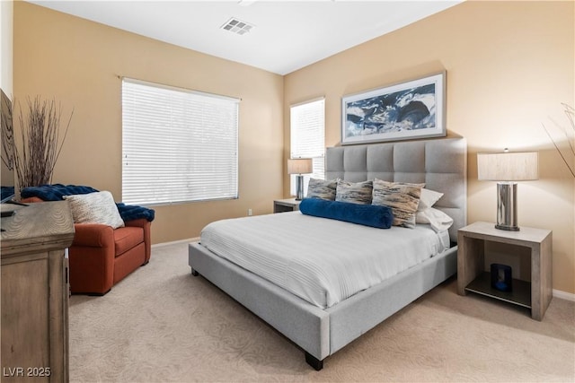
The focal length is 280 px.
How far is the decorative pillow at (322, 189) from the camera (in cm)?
354.9
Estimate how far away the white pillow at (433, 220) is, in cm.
276.0
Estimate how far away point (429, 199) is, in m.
2.883
